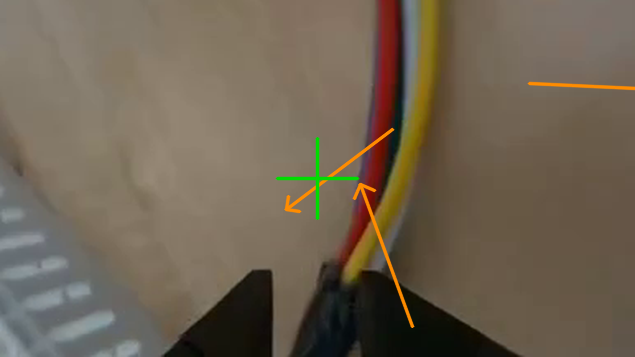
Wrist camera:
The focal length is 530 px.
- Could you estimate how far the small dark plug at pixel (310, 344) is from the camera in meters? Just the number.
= 0.140
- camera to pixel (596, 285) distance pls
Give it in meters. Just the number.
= 0.121
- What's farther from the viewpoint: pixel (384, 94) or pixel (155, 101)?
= pixel (155, 101)
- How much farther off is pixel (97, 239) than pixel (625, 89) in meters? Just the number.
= 0.076
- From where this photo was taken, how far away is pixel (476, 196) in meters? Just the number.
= 0.130
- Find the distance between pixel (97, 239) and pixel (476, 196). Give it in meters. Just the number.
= 0.135
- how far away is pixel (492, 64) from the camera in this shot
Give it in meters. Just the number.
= 0.126
